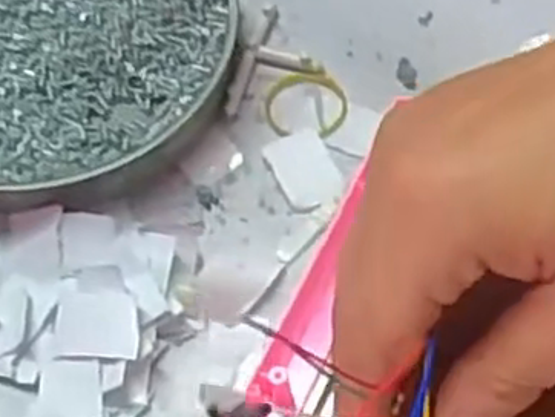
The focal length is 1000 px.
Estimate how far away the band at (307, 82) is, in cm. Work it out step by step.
Edge pixels: (263, 104), (348, 104)
Real size ~ 3.1 cm
Apparent size = 348 - 263 = 85 px
Distance = focal length * real size / apparent size = 1000 * 3.1 / 85 = 36.5 cm
